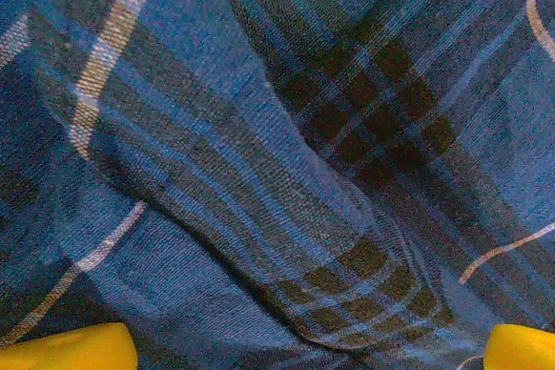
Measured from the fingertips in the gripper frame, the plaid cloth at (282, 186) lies 0.5 cm to the left, 4.2 cm up and 0.3 cm forward.
